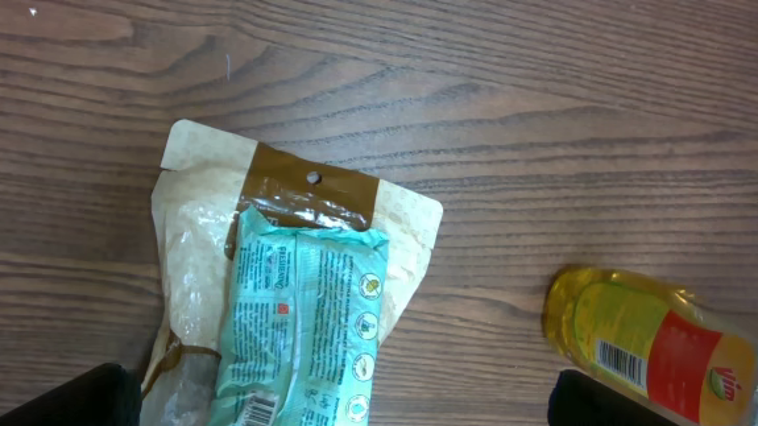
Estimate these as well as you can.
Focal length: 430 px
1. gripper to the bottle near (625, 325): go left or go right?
Right.
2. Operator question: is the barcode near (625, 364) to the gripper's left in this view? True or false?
False.
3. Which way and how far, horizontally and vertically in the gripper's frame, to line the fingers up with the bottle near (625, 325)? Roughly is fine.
15 cm to the right, 7 cm down.
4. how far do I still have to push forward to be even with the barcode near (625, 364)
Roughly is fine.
10 cm.
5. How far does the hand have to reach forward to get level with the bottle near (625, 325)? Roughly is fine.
11 cm.
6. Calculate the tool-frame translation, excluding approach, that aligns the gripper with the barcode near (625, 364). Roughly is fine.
15 cm to the right, 9 cm down.
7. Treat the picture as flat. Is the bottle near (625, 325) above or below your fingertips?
Above.
